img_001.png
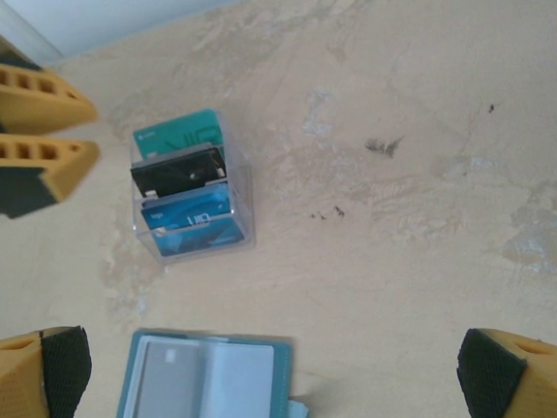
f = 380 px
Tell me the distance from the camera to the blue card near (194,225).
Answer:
Somewhere near 14.1 inches.
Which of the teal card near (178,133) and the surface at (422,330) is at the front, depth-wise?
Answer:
The surface at (422,330) is closer.
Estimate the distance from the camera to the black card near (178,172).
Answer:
14.1 inches from the camera.
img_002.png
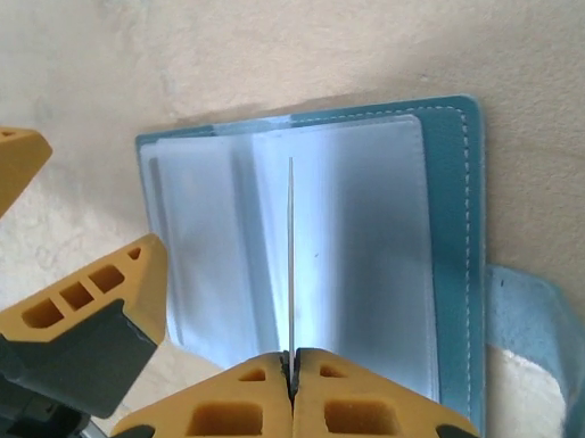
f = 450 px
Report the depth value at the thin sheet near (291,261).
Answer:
Maybe 5.7 inches.
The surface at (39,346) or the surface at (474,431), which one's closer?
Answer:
The surface at (474,431) sits closer.
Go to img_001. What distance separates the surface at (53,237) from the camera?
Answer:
About 17.9 inches from the camera.
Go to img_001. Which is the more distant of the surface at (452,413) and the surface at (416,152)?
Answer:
That would be the surface at (416,152).
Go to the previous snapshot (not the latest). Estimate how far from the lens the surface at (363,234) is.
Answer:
Around 13.2 inches.
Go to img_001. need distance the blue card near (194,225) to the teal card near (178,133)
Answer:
~3.5 inches
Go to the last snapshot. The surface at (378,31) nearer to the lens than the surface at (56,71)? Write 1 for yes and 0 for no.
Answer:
1
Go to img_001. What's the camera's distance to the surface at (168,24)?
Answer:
Estimated at 21.4 inches.
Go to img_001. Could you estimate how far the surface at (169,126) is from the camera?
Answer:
Approximately 14.4 inches.
